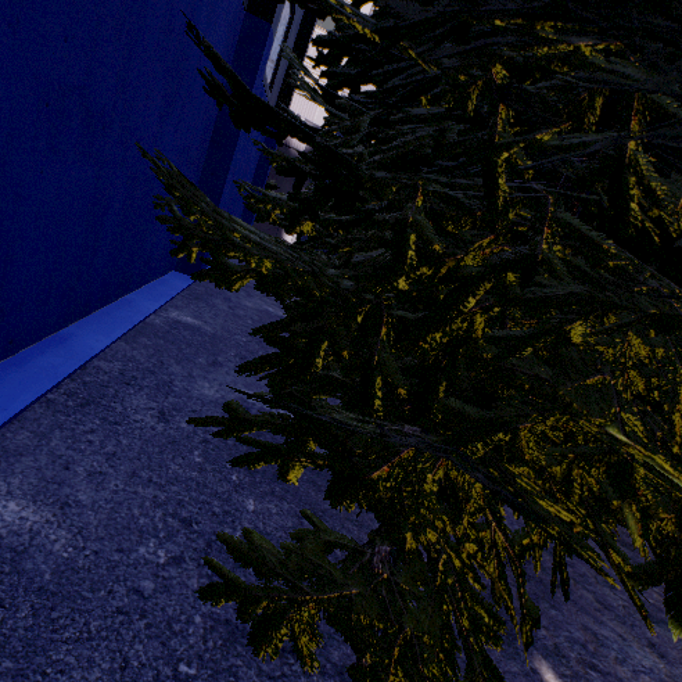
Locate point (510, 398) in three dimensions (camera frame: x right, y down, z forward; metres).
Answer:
(1.07, 0.37, 2.79)

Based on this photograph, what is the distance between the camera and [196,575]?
8.56 feet

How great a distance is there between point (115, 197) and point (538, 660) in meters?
5.98

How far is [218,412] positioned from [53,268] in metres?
2.09

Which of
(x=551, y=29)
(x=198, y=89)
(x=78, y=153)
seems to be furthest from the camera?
(x=198, y=89)

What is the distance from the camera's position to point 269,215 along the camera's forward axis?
6.41m

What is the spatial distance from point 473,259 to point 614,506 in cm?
167

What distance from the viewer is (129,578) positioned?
2431mm

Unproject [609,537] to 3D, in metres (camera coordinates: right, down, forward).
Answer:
(1.60, 1.17, 2.61)

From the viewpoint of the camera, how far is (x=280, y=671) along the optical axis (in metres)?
2.25

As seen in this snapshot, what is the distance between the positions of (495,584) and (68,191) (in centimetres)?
475

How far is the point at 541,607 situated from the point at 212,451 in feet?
9.97

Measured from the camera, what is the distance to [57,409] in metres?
3.62

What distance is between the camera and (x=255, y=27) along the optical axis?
846cm

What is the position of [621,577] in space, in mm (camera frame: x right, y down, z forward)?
(1583, 1339, 2463)

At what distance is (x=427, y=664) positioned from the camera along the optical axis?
1862 millimetres

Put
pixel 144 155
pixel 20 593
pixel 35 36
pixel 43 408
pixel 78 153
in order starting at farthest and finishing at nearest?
1. pixel 78 153
2. pixel 43 408
3. pixel 35 36
4. pixel 144 155
5. pixel 20 593

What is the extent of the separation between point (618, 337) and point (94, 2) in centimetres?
462

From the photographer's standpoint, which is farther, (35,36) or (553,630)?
(553,630)

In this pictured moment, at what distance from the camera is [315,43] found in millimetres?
3895

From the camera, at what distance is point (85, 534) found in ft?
8.52

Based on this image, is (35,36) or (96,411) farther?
(96,411)

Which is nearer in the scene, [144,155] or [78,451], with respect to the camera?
[144,155]
